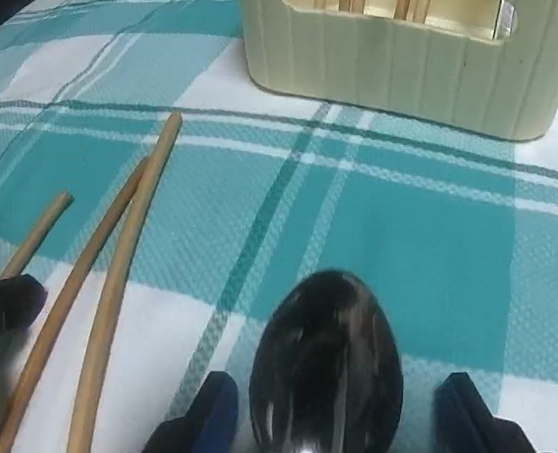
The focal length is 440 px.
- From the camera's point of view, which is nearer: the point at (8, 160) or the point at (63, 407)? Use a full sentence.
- Depth-wise, of the point at (8, 160) and the point at (63, 407), the nearer is the point at (63, 407).
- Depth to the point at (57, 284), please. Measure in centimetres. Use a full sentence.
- Along the camera's viewing axis, the point at (57, 284) is 15.2cm out.
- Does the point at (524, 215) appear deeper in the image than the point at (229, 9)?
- no
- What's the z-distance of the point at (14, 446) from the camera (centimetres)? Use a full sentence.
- The z-distance from the camera to the point at (14, 446) is 11.1cm.
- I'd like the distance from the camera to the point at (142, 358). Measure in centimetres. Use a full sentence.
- Looking through the camera, the point at (142, 358) is about 12.9cm away.
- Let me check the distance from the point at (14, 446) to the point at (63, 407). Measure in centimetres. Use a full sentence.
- A straight line from the point at (14, 446) to the point at (63, 407) would be 2.5cm long.
